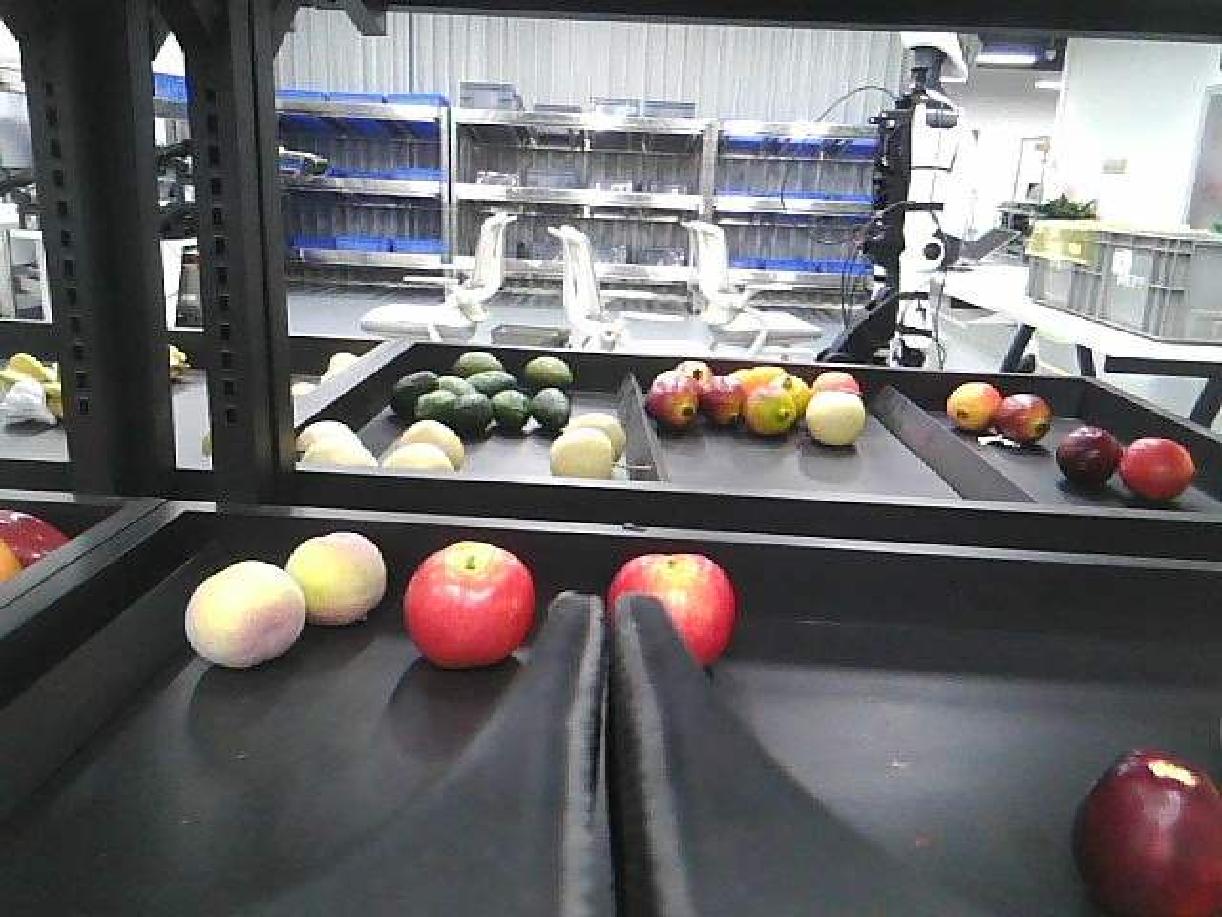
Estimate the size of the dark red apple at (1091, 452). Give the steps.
True size ≈ 7.4 cm
Endpoints: (1067, 477), (1110, 434)
Size in the image = √((1110 − 1067)² + (477 − 434)²) = 61 px
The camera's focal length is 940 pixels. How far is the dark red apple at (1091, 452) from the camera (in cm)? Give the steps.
Depth = focal length × true size / size in the image = 940 × 7.4 / 61 = 114.0 cm
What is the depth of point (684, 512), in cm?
92.0
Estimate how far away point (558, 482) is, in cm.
92.4
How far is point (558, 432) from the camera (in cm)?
135.2
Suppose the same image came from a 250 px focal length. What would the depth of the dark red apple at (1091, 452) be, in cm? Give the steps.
Depth = focal length × true size / size in the image = 250 × 7.4 / 61 = 30.3 cm
